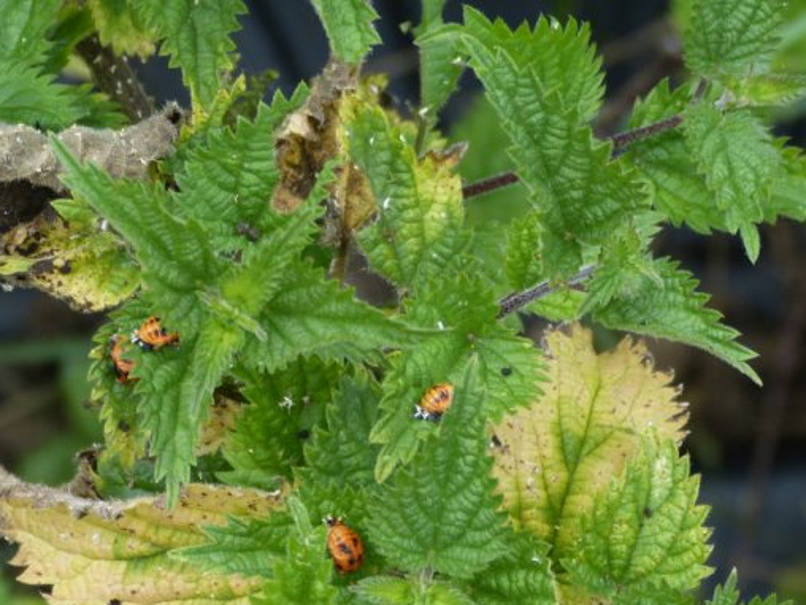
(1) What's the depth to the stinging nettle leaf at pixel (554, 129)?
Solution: 217 millimetres.
